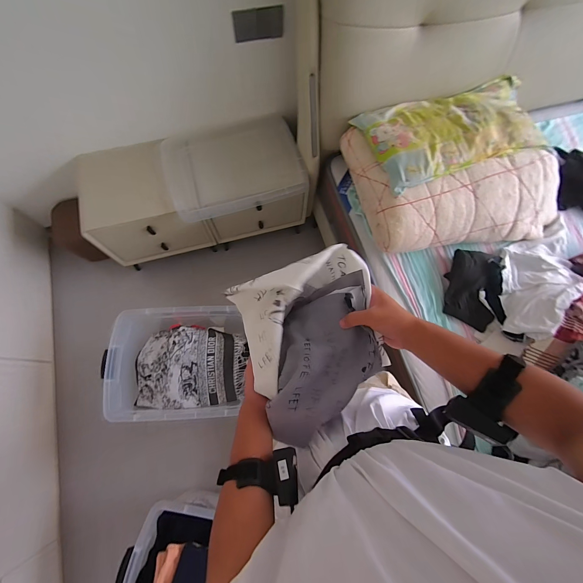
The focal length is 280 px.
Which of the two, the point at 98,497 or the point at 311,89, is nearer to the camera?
the point at 311,89

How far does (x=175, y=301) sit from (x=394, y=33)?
146.1cm

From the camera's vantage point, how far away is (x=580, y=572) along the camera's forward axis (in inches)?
6.40

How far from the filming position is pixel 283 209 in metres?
1.348

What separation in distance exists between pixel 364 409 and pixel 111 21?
180.6 centimetres

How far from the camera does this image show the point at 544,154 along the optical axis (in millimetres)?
984

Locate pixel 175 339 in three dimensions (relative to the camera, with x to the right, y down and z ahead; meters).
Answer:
(-0.466, 0.191, 1.116)

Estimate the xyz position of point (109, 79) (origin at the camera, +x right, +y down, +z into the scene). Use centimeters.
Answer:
(-87.2, -101.4, 133.1)

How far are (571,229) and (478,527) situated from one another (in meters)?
1.469

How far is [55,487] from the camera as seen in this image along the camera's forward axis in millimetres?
1116

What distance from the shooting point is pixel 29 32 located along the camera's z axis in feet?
3.614

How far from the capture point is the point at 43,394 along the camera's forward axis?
112.9 cm

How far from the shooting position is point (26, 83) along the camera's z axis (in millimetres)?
1159

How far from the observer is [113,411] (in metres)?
1.006

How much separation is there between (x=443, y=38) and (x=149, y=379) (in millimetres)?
1560

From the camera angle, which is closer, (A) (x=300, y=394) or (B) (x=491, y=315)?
(A) (x=300, y=394)

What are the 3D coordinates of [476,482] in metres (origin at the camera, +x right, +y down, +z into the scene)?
(0.168, 0.174, 0.254)

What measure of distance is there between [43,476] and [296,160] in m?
1.614

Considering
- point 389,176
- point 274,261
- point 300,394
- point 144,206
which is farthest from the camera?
point 274,261

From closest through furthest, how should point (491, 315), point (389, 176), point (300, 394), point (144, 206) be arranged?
1. point (300, 394)
2. point (389, 176)
3. point (491, 315)
4. point (144, 206)

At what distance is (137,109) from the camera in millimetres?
1457

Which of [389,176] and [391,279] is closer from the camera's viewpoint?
[389,176]

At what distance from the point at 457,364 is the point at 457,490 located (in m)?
0.174
